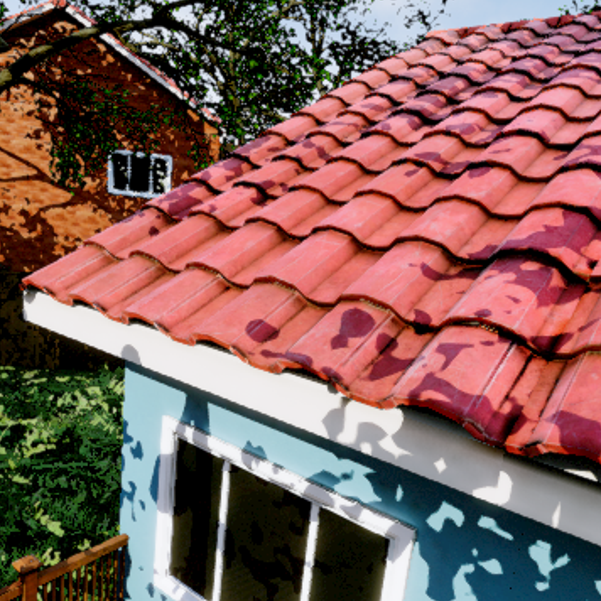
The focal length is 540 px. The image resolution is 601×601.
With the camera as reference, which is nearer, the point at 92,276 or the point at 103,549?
the point at 92,276

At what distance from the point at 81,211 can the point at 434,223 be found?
1754 centimetres

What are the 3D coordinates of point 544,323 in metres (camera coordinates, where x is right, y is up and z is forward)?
(1.00, -0.10, 2.20)

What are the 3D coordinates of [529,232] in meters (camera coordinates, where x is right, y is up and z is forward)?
(1.11, 0.32, 2.64)

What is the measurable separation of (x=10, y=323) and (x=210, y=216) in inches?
459

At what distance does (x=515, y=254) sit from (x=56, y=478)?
825cm

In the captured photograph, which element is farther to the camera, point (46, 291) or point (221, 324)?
point (46, 291)

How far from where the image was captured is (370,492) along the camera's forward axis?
286 centimetres

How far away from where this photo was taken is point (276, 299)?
8.88 ft

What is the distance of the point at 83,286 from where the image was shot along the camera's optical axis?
10.7ft

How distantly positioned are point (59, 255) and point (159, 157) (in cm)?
470

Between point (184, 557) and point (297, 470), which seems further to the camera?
point (184, 557)

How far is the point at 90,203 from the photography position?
18315 mm

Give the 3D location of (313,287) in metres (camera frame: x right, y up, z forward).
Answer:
(0.07, 0.06, 2.79)

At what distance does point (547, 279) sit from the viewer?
2.36 m

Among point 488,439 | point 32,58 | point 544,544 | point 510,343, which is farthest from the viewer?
point 32,58

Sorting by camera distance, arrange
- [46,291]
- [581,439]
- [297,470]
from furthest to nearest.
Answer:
[46,291] > [297,470] > [581,439]

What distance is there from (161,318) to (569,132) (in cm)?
301

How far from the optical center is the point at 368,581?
292 centimetres

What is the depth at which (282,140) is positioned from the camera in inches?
195

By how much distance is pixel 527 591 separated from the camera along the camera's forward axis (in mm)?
2370

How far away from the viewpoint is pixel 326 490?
9.86 ft

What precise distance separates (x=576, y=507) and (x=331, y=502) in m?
1.57
